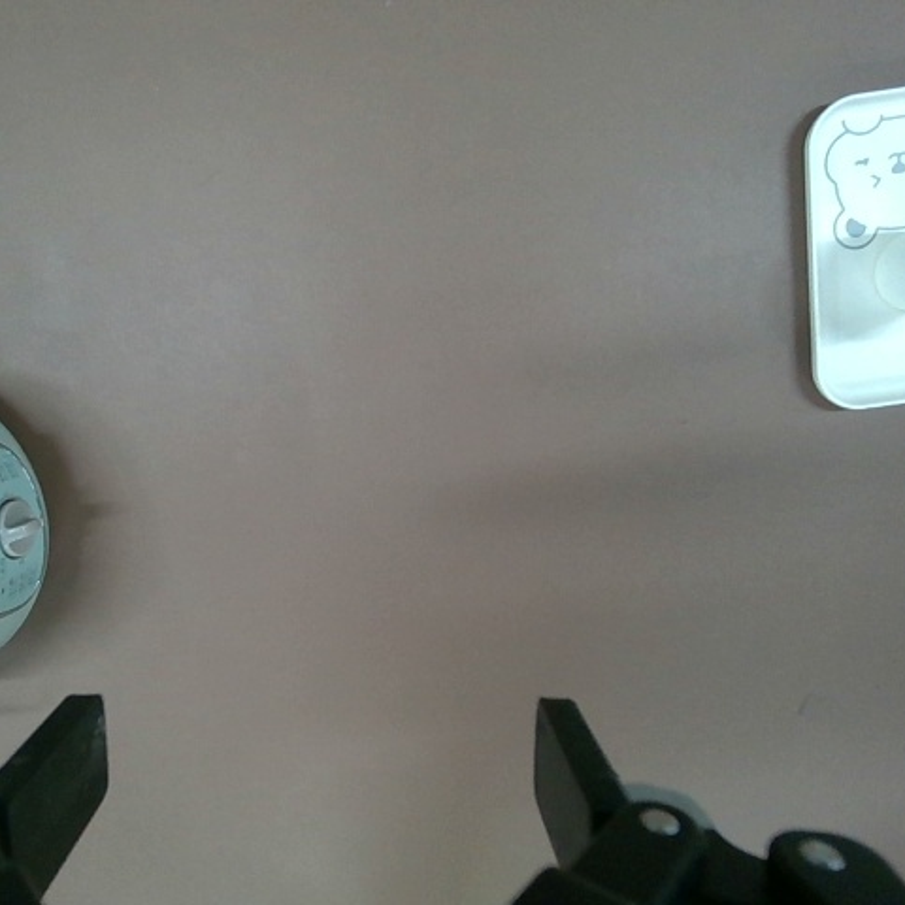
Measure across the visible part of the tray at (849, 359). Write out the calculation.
Real span ≈ 22.2 cm
Opposite edges: (883, 91), (883, 406)
Span in pixels = 406 - 91 = 315 px
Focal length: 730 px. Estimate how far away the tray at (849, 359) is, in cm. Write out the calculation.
Depth = focal length × real span / span in pixels = 730 × 22.2 / 315 = 51.4 cm
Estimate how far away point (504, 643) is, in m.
0.59
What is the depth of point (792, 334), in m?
0.54
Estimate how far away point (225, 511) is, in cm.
57.7
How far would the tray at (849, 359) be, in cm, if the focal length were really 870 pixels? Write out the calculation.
Depth = focal length × real span / span in pixels = 870 × 22.2 / 315 = 61.3 cm
